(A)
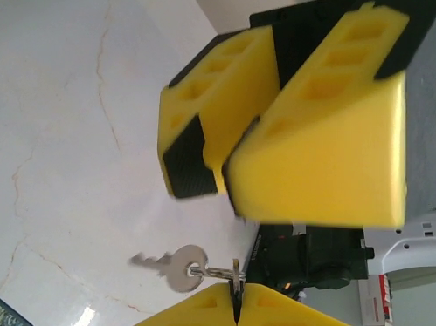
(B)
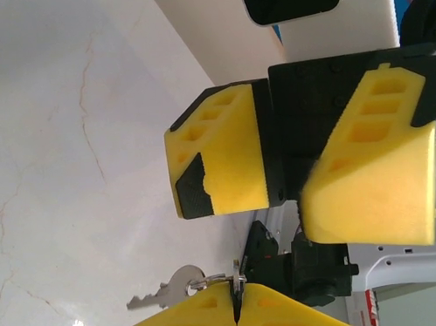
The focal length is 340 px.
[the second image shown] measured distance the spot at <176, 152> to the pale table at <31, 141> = 23 centimetres
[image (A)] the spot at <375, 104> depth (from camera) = 6 centimetres
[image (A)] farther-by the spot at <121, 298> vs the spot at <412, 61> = 23 centimetres
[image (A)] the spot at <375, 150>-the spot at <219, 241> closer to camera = the spot at <375, 150>
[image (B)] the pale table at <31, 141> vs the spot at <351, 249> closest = the pale table at <31, 141>
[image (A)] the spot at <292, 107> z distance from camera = 7 centimetres
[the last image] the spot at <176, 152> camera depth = 12 centimetres
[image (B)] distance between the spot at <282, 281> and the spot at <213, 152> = 36 centimetres
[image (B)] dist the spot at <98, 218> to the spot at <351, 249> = 28 centimetres
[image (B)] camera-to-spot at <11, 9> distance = 33 centimetres
